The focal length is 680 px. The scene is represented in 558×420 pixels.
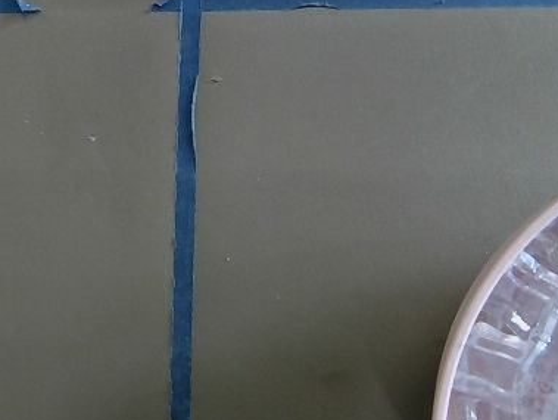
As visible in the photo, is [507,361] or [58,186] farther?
[58,186]

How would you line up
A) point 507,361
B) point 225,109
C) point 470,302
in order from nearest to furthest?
point 470,302 → point 507,361 → point 225,109

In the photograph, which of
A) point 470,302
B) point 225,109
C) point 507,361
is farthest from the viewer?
point 225,109

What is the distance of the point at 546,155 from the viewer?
310mm

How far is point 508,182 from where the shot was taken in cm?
31.1

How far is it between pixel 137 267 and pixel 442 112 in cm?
15.8

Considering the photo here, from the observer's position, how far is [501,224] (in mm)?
312

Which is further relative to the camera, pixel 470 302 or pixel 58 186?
pixel 58 186

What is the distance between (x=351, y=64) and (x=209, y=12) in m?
0.070

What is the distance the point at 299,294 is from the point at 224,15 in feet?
0.440

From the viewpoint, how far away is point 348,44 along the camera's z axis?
0.312 m

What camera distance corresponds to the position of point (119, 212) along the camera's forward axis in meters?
0.319

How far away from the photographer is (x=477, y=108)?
311mm

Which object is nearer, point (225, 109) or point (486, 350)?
point (486, 350)

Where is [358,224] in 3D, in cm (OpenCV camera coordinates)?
(3.6, 0.7, 31.5)

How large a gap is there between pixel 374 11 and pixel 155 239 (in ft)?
0.482

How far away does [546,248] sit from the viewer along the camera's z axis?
26.0cm

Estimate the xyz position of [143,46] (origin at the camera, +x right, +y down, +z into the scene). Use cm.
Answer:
(-6.4, -7.7, 31.5)

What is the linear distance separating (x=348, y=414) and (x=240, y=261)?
0.084m

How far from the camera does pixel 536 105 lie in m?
0.310

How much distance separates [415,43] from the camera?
311 mm

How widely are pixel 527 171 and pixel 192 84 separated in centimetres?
15.7

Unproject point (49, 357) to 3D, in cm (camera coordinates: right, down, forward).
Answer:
(-10.9, 7.0, 32.2)
